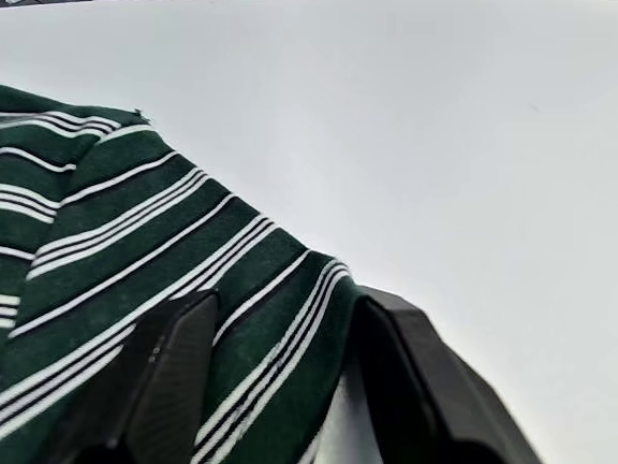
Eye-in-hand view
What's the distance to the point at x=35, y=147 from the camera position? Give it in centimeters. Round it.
14 centimeters.
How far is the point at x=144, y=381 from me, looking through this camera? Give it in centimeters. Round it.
Around 6 centimeters.
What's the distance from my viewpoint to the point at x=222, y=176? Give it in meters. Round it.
The depth is 0.15 meters.
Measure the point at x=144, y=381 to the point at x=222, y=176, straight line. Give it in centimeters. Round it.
My estimate is 11 centimeters.
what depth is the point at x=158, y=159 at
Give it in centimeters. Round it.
It's 14 centimeters away.
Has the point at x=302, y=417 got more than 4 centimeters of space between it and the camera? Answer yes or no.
Yes
